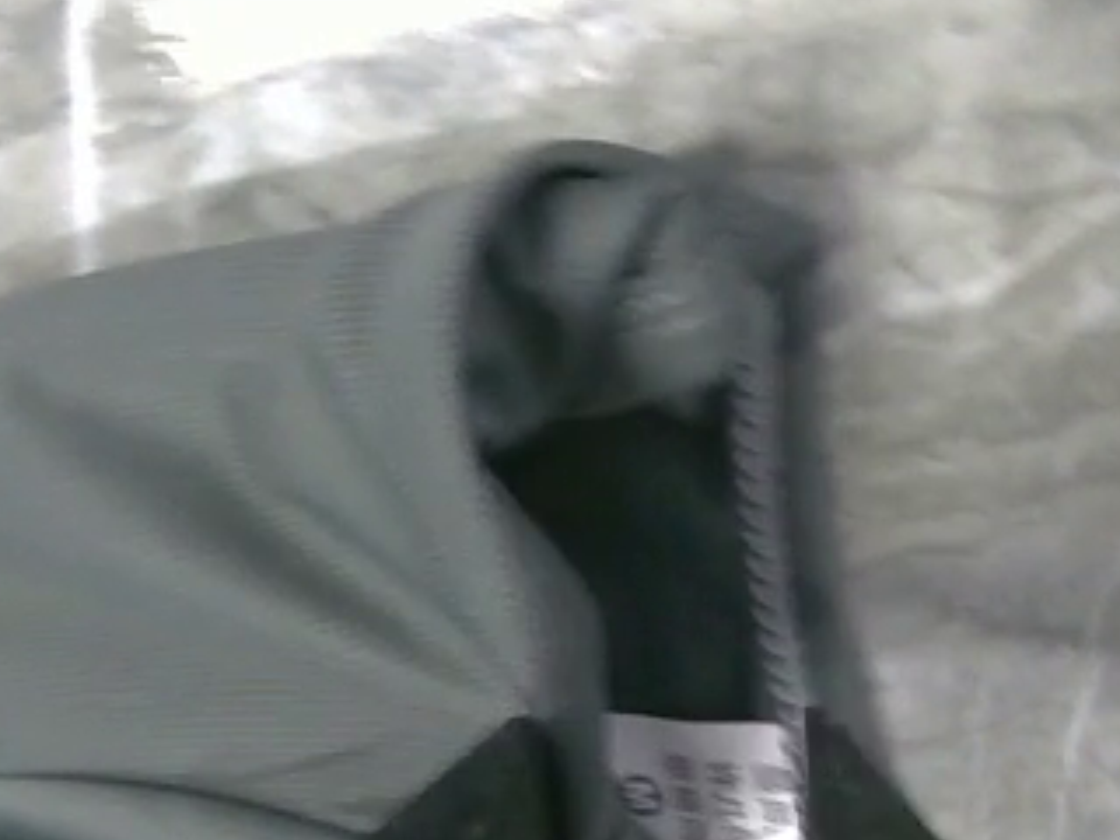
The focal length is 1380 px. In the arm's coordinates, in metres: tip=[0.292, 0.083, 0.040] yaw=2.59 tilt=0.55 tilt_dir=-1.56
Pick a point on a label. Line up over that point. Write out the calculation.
Label: at (705, 789)
Where the gripper would land: (748, 646)
Error right in the picture ≈ -0.007 m
Error up in the picture ≈ -0.023 m
Picture right, in the arm's axes = (cos(yaw), sin(yaw)) = (cos(2.59), sin(2.59)) = (-0.852, 0.524)
Picture up, in the arm's axes = (-sin(yaw), cos(yaw)) = (-0.524, -0.852)
Move = error right × picture right + error up × picture up = -0.007 × (-0.852, 0.524) + (-0.023) × (-0.524, -0.852) = (0.018, 0.016) m
Target = tip + move = (0.292, 0.083) + (0.018, 0.016) = (0.310, 0.099) m
Length of the move = √(0.018² + 0.016²) = 0.024 m
Lined up already (within 0.02 m)? 0.024 ≥ 0.02, so no
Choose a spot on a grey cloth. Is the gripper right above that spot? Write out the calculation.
Grey cloth: at (19, 631)
Where the gripper would land: (748, 646)
Error right in the picture ≈ -0.119 m
Error up in the picture ≈ -0.015 m
Picture right, in the arm's axes = (cos(yaw), sin(yaw)) = (cos(2.59), sin(2.59)) = (-0.852, 0.524)
Picture up, in the arm's axes = (-sin(yaw), cos(yaw)) = (-0.524, -0.852)
Move = error right × picture right + error up × picture up = -0.119 × (-0.852, 0.524) + (-0.015) × (-0.524, -0.852) = (0.109, -0.050) m
Target = tip + move = (0.292, 0.083) + (0.109, -0.050) = (0.401, 0.033) m
Length of the move = √(0.109² + (-0.050)²) = 0.120 m
Lined up (within 0.02 m)? 0.120 ≥ 0.02, so no
